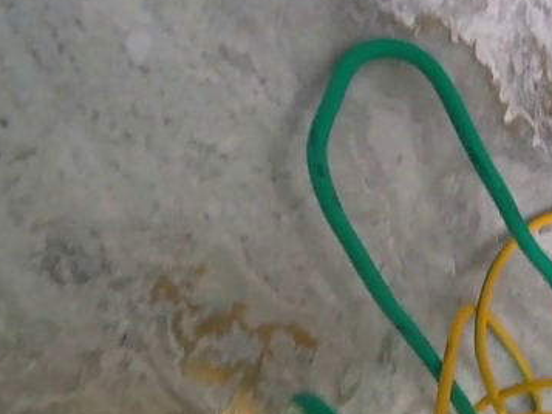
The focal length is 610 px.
Estimate the distance from the camera to the spot at pixel (107, 149). In millimetres, please. No need to be exact.
Answer: 74
How far is the spot at pixel (421, 76) from where the picture was taken? In millimetres, please. No need to be exact.
Answer: 92
the depth at the spot at pixel (342, 147)? In millimetres, please. No need to be exact.
Answer: 88
